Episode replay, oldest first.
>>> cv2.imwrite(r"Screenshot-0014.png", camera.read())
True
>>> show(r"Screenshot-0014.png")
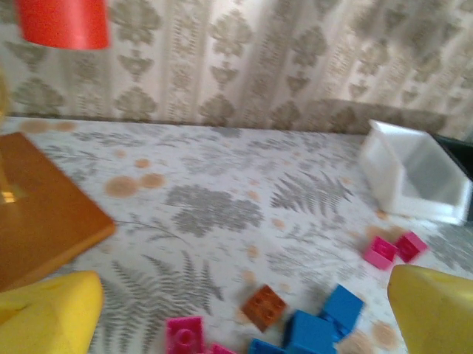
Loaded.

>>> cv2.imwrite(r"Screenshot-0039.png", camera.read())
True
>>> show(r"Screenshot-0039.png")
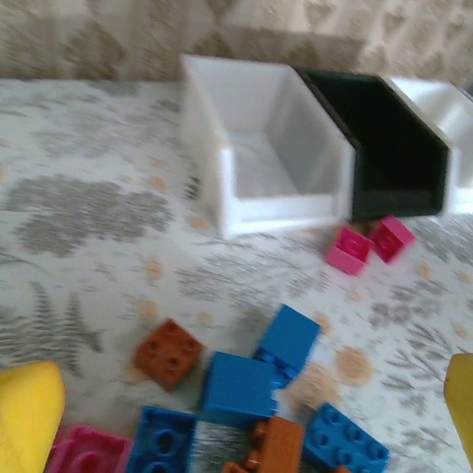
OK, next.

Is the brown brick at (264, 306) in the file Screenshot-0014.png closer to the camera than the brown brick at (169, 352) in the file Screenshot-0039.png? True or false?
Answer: false
